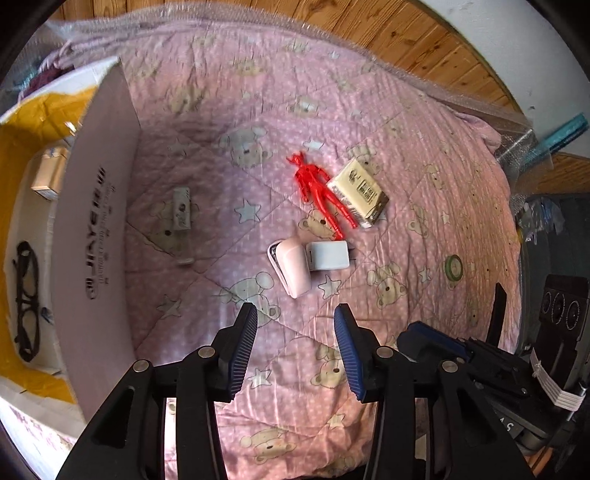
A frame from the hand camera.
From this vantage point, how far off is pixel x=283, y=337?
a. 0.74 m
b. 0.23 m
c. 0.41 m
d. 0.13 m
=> b
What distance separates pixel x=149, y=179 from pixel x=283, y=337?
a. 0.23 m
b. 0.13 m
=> a
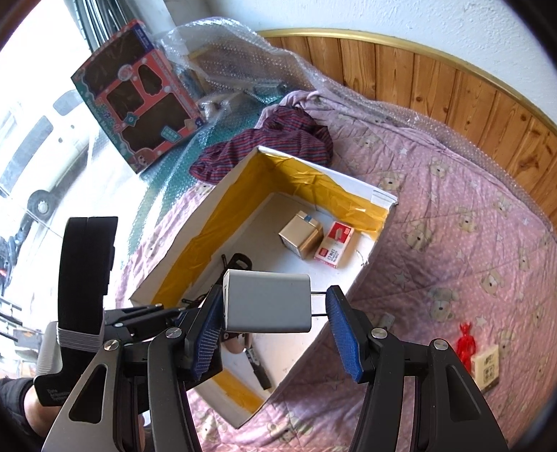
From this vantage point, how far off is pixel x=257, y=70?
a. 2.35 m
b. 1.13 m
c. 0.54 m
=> c
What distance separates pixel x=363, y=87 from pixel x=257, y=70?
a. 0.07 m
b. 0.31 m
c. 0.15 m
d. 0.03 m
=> b
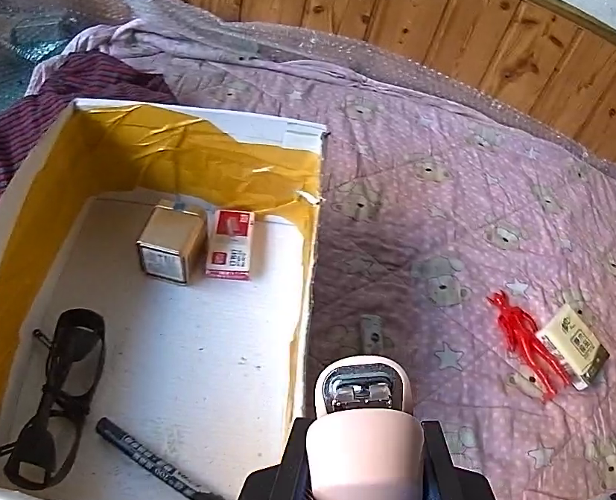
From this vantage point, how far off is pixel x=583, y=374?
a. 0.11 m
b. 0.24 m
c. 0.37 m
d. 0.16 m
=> c
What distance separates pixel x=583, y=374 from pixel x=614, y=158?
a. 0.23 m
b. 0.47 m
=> b
